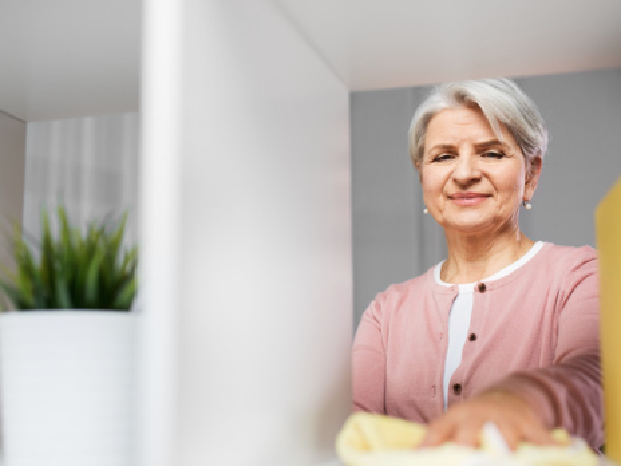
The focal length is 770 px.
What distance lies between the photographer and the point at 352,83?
1.04m

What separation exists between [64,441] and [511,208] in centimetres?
83

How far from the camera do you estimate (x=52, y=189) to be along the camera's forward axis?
1.28 metres

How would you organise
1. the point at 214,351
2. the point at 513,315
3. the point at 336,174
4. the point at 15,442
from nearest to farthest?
the point at 214,351, the point at 15,442, the point at 336,174, the point at 513,315

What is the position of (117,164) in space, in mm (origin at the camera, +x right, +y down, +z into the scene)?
(-329, -117, 1324)

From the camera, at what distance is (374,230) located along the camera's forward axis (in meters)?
1.32

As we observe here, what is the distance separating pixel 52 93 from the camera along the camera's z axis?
3.70 feet

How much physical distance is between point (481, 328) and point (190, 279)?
0.76 m

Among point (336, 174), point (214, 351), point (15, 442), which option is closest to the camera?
point (214, 351)

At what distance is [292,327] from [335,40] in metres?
0.34

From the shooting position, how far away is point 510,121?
1305mm

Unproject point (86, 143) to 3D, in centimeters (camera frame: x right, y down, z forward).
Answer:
(-38, -15, 132)

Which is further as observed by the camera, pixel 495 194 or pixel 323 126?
pixel 495 194

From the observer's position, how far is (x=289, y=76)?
819 millimetres

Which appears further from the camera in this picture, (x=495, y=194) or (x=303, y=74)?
(x=495, y=194)

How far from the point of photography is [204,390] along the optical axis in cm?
59

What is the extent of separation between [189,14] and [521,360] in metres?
0.81

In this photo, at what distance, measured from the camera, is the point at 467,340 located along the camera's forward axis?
123 centimetres

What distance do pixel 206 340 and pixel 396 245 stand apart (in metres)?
0.75

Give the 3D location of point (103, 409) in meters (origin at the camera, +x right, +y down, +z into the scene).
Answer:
(-0.21, 0.18, 0.79)

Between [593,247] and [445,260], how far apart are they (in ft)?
0.80

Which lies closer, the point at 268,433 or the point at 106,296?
the point at 268,433

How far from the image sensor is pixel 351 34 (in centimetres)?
88
